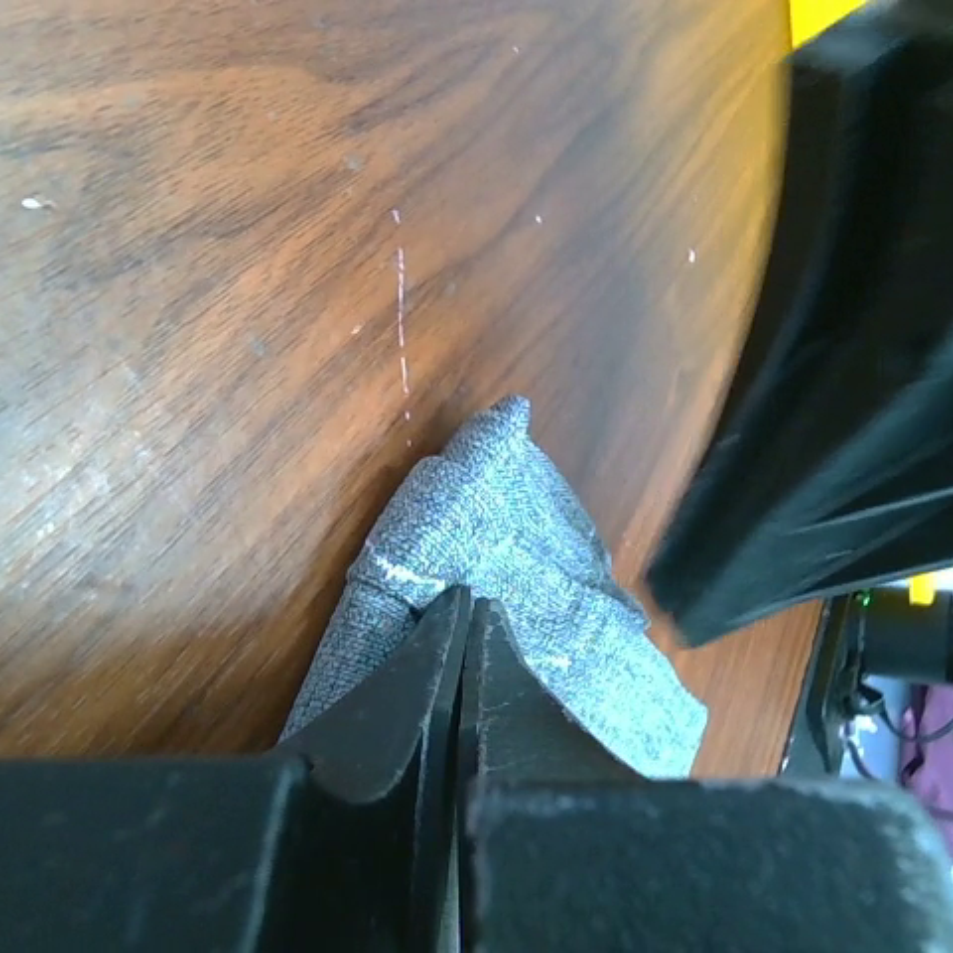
Ignoring sideways offset, the cloth at [485, 517] is ahead of the fingertips along the gripper's axis by 0.015 metres.
